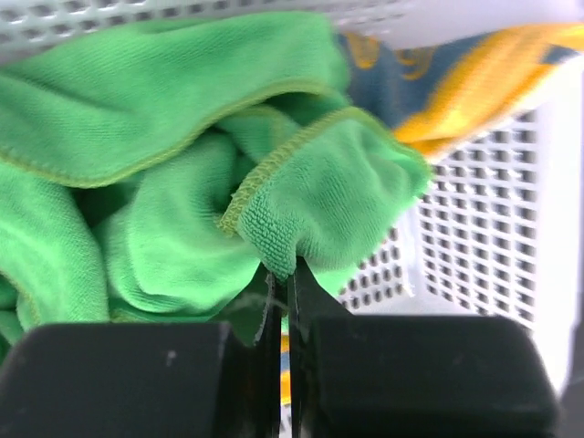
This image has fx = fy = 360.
How distant is the surface at (117, 210) from the surface at (503, 166)? (in cm)

20.4

How distant is the surface at (350, 334) from the surface at (198, 308)? (in cm)

15.9

How distant is the surface at (326, 219) from the surface at (276, 119)? (in cm)

4.9

How far into the scene is the surface at (198, 308), counting from the camera? (in cm)

18.0

The surface at (117, 210) and the surface at (326, 219): which of them is farther from the lens?

surface at (117, 210)

please estimate depth for the surface at (533, 77)
(in cm)

14.9

30 cm — is the surface at (276, 119) closer than that to the camera? True or false?

true

